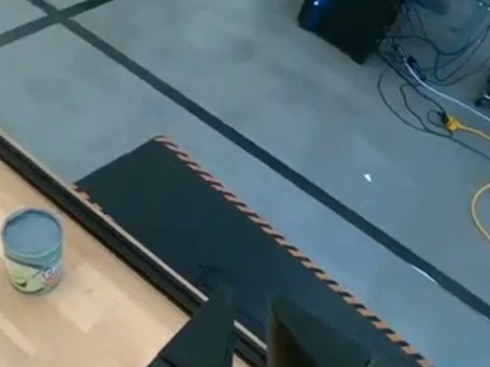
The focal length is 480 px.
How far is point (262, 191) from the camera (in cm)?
192.8
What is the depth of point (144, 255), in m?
0.600
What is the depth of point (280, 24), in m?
2.695
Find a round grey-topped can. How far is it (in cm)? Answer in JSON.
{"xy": [31, 230], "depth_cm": 50.8}
